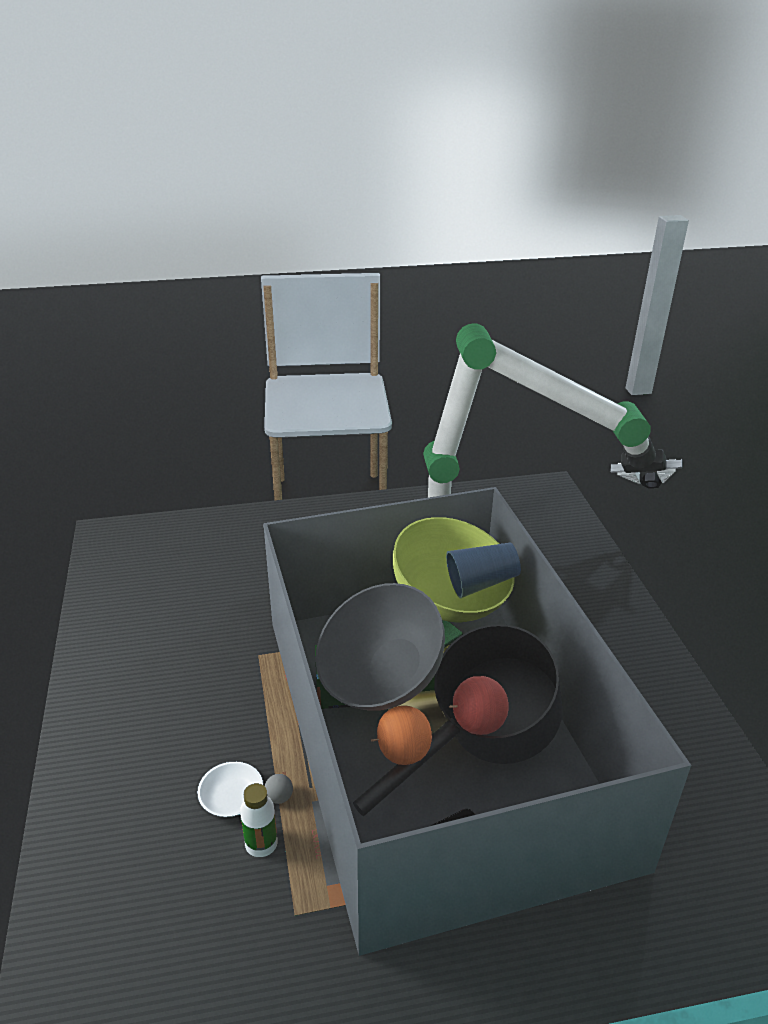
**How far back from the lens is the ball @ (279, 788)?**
1.17m

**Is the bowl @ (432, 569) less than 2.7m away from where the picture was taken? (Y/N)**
Y

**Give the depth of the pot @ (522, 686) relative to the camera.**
1.24m

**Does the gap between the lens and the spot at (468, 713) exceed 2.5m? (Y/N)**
N

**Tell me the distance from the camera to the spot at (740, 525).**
3.25m

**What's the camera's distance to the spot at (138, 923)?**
1.05m

